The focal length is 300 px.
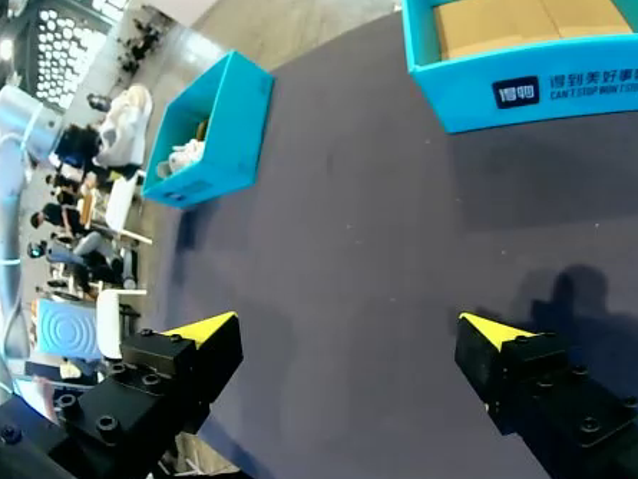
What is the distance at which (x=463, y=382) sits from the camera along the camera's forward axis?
308 millimetres

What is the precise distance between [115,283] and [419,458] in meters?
3.992

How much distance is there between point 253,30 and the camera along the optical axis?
272.4 centimetres

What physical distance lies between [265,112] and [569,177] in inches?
24.82

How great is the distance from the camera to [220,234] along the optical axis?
0.681 metres

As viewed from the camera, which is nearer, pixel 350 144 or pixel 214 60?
pixel 350 144

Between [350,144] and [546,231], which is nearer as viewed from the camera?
[546,231]

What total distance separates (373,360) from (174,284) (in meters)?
0.641

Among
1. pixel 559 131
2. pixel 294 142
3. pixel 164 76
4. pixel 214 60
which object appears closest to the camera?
pixel 559 131

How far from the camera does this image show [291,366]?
1.567 feet

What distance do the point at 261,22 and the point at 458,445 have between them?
3.646m

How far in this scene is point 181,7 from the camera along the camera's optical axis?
13.861 feet

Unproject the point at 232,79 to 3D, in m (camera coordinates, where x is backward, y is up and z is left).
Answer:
(-0.580, 0.345, 0.199)

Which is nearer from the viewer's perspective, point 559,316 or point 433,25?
point 559,316

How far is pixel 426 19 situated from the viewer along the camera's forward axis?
0.354 metres

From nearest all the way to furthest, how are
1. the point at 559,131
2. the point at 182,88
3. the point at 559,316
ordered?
the point at 559,316 < the point at 559,131 < the point at 182,88

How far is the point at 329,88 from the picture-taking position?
0.550m

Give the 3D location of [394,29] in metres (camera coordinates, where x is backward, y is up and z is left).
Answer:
(-0.472, 0.409, -0.141)

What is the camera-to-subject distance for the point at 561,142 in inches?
10.69

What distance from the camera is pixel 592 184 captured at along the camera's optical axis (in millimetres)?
242

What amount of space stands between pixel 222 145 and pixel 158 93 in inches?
209.14

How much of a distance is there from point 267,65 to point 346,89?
221.9cm

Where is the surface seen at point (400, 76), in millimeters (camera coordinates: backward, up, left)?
(-445, 275, -135)
